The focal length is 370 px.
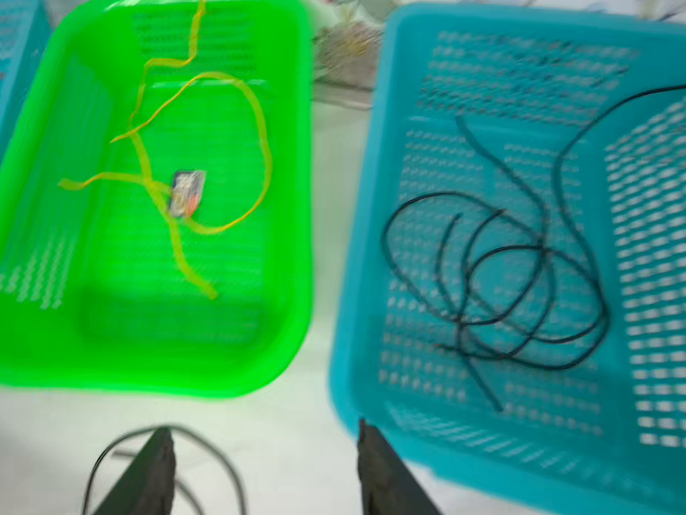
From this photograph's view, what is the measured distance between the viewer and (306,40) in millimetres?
336

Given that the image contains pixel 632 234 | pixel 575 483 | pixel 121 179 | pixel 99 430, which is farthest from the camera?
pixel 632 234

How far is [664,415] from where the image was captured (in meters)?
0.322

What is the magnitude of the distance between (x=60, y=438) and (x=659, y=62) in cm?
59.6

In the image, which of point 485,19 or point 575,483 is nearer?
point 575,483

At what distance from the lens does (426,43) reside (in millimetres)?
370

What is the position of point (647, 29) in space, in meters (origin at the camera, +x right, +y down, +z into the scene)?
(0.245, -0.177, 0.361)

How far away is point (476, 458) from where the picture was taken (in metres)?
0.224

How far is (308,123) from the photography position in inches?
11.83

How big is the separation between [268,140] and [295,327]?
235 millimetres

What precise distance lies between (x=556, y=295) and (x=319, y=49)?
334 millimetres

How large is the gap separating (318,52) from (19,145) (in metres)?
0.323

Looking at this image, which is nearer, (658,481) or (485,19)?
(658,481)

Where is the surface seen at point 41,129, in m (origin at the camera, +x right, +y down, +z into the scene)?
(-0.272, -0.108, 0.284)

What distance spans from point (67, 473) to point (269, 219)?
0.272 metres

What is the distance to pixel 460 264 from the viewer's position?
373mm

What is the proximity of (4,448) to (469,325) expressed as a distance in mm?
414

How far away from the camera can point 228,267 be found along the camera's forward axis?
0.347m

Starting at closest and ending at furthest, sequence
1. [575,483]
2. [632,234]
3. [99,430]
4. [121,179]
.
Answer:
[575,483]
[99,430]
[121,179]
[632,234]

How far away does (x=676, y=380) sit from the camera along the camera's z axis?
322 millimetres

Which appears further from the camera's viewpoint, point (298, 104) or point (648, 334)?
point (648, 334)

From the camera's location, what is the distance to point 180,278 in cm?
33.8

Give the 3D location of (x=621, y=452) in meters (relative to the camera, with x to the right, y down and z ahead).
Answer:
(0.198, 0.133, 0.330)
